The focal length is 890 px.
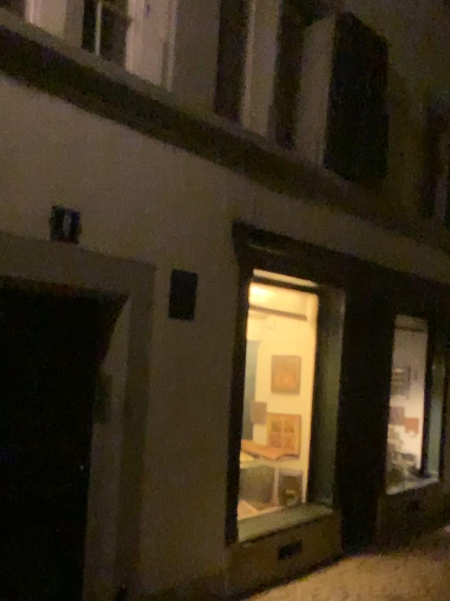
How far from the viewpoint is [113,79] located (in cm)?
454

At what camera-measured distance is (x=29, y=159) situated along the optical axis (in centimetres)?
409

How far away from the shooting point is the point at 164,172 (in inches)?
195

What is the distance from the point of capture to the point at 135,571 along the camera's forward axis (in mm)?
4867

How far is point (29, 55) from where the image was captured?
4006 mm

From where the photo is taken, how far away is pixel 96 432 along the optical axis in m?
4.79

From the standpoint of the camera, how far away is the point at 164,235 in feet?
16.3
